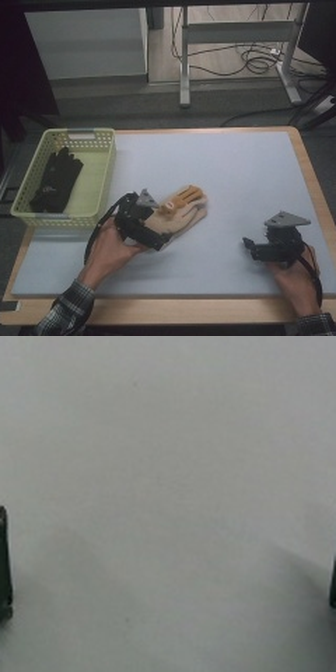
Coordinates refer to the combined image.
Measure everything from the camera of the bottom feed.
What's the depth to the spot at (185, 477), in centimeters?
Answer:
Along the camera's viewing axis, the spot at (185, 477) is 13.2cm out.
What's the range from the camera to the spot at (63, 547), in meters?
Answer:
From the lens, the spot at (63, 547) is about 0.117m away.
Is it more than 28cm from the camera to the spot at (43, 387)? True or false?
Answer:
False.
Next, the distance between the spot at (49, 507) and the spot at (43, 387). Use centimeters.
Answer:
The direct distance between the spot at (49, 507) and the spot at (43, 387) works out to 4.3cm.
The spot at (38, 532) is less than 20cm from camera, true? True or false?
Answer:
True.
